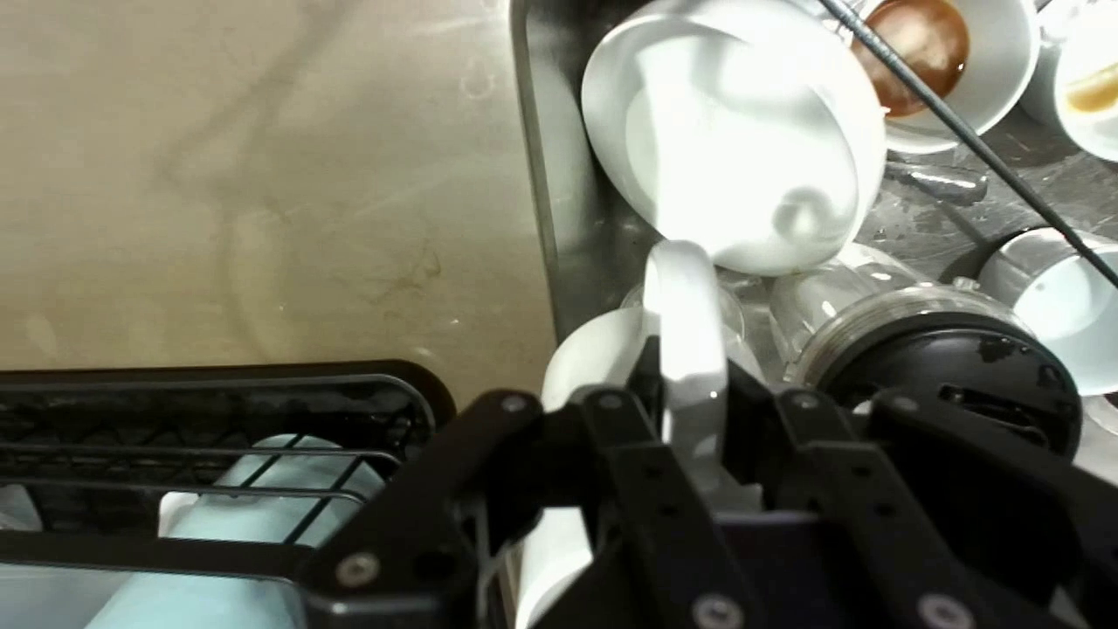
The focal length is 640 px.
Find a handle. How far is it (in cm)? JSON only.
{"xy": [681, 285], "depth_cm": 15.4}
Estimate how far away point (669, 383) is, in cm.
14.2
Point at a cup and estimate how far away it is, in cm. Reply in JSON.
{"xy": [735, 129], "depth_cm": 33.0}
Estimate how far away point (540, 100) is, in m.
0.263
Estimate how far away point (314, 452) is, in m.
0.270
